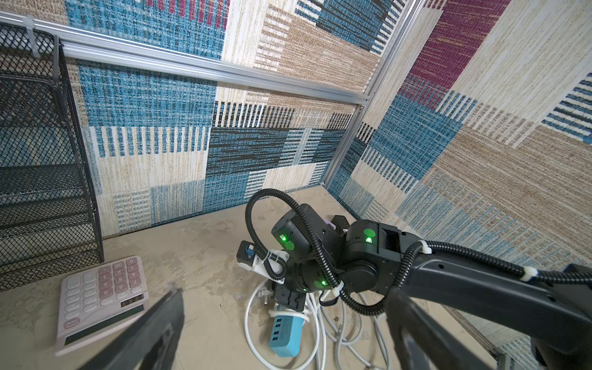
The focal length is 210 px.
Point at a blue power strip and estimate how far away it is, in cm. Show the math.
Position in the image: (286, 330)
Opposite edges: (271, 334), (301, 338)
Span in pixels = √((301 - 271)² + (338 - 334)²) = 30 px
Physical span ≈ 5.3 cm
Depth = focal length × physical span / span in pixels = 210 × 5.3 / 30 = 37.1 cm
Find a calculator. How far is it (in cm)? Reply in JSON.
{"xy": [103, 296], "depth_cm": 36.7}
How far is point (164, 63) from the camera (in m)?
0.32
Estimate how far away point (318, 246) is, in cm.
26.7
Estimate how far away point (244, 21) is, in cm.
38.1
